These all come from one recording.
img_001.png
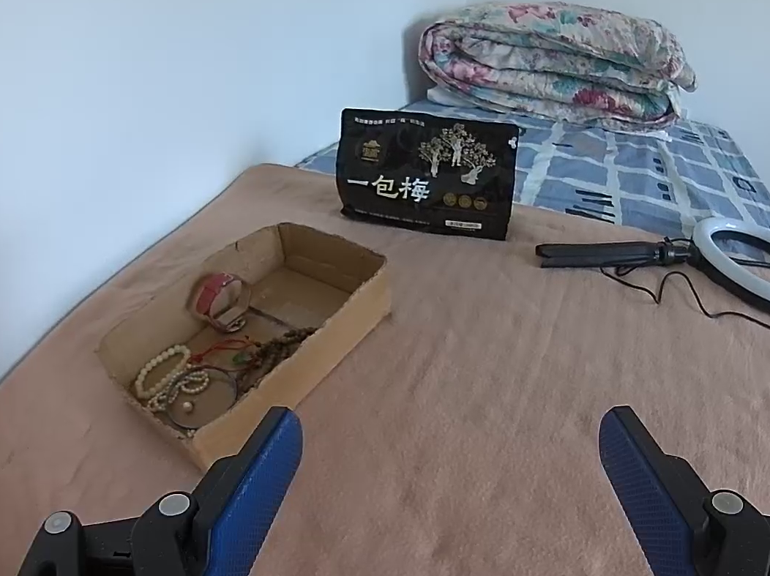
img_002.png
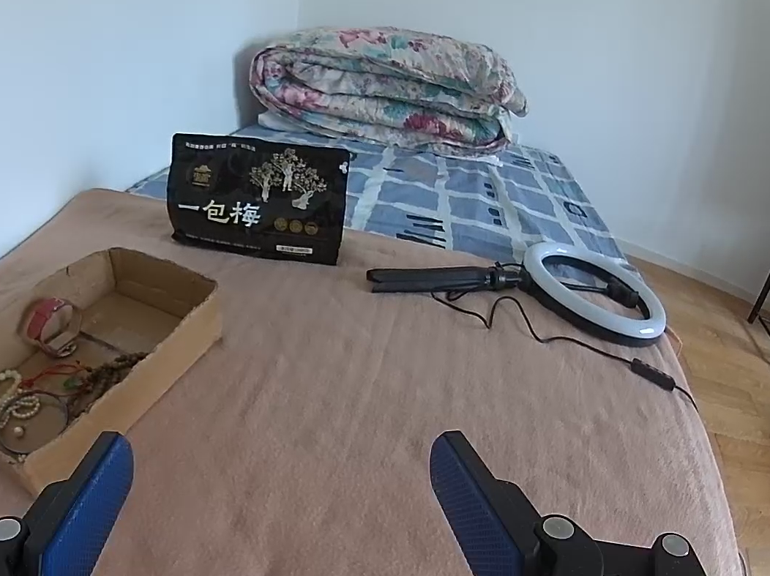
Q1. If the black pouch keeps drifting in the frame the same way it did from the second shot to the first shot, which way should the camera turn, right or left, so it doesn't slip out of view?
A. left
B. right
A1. B.

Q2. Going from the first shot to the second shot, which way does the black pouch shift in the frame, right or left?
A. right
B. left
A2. B.

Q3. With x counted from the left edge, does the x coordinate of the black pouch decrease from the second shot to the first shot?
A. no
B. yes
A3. A.

